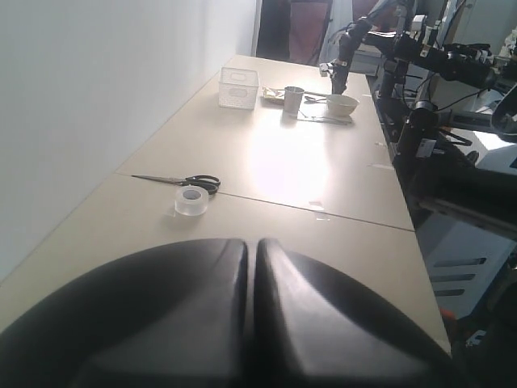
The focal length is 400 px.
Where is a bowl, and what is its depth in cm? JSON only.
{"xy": [342, 105], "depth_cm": 137.8}
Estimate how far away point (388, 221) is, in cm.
86.0
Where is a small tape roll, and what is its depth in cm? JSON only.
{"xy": [191, 202], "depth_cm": 77.9}
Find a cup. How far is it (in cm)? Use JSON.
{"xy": [293, 94], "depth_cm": 135.0}
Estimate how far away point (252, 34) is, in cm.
226.7
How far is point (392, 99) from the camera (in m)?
1.579
